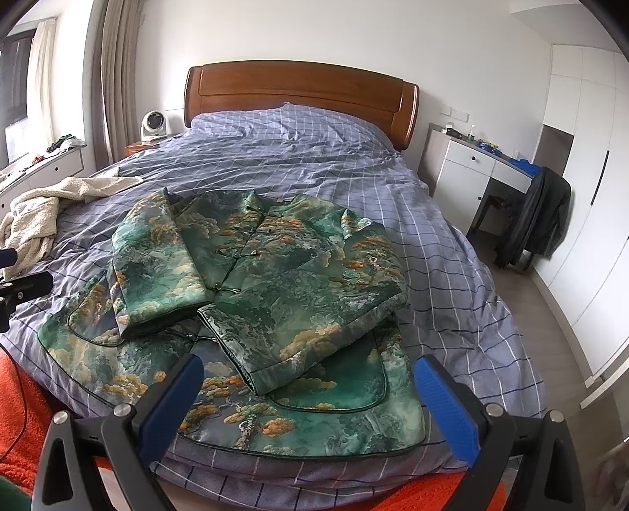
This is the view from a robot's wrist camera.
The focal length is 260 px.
The additional distance from the camera to the point at (159, 122), beyond the point at (445, 152), is 0.29 m.
Measured from the camera, the point at (351, 265) is 0.43 m away.
The distance separating the point at (445, 152) and the point at (169, 263) is roughly 1.73 m.
For the point at (169, 263) versus the point at (248, 88), the deeper object is the point at (248, 88).
The point at (452, 204) sits 1.64 m from the camera.
